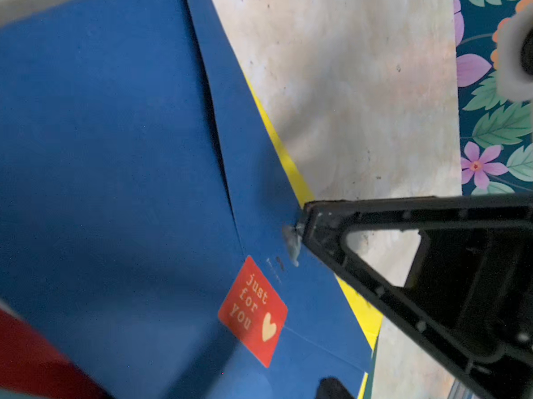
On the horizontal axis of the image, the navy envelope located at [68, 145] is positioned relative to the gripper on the left.
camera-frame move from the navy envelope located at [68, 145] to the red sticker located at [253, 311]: 52 mm to the right, 55 mm down and 48 mm forward
